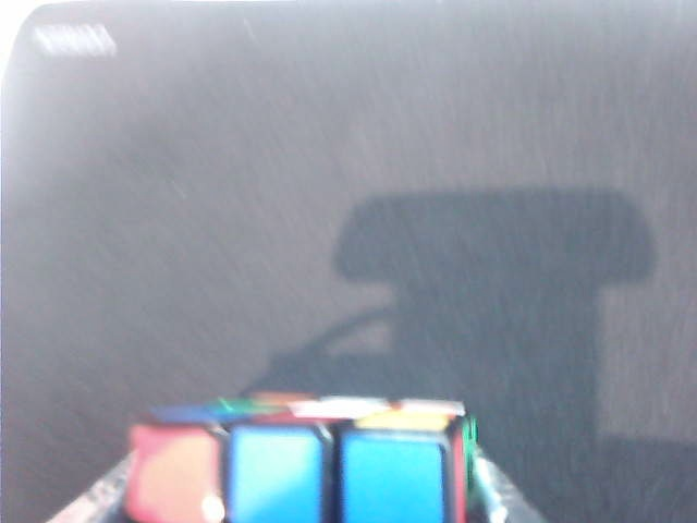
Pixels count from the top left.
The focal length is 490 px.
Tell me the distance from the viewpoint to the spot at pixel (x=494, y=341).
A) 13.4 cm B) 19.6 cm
A) 13.4 cm
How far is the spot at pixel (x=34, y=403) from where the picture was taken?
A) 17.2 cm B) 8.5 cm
A) 17.2 cm
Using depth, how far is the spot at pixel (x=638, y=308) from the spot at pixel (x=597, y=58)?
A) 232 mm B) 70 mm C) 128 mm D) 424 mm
B) 70 mm
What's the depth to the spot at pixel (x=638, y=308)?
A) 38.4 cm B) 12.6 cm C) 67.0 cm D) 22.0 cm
B) 12.6 cm
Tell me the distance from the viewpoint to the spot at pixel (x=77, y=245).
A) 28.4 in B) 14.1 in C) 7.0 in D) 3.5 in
C) 7.0 in
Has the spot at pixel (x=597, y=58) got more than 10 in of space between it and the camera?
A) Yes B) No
B) No
